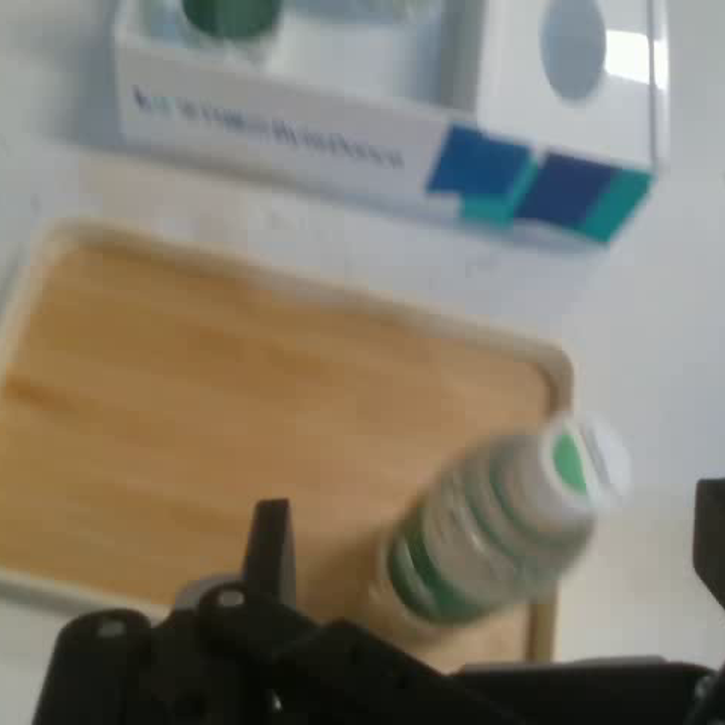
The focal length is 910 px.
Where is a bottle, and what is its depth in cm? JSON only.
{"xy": [490, 539], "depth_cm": 34.6}
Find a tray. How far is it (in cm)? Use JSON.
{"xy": [163, 385], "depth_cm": 47.6}
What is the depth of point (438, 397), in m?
0.500
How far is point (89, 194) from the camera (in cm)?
51.9
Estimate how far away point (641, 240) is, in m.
0.568
